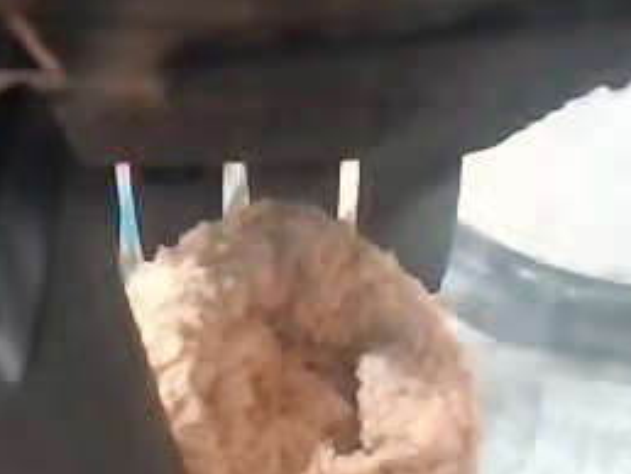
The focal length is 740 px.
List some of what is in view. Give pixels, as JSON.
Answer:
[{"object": "cloth", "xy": [336, 465]}]

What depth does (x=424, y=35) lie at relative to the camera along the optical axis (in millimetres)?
56

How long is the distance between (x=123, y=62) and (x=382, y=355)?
48 millimetres

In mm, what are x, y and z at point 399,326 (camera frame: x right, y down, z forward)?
(10, 11, 89)

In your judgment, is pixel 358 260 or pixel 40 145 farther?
pixel 358 260

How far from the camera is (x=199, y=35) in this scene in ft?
0.18

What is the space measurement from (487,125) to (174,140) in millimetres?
27

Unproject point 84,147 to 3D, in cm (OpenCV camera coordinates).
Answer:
(-1.9, -0.7, 6.2)

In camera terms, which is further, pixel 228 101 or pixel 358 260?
pixel 358 260

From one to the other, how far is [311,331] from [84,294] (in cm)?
4.0

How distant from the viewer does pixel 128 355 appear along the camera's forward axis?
58 millimetres

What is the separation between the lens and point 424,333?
8.9 centimetres

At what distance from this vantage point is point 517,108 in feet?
0.22

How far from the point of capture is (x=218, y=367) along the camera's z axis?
8.2cm

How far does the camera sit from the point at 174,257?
0.09 meters

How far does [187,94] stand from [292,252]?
0.03 meters

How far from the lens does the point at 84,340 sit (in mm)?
53
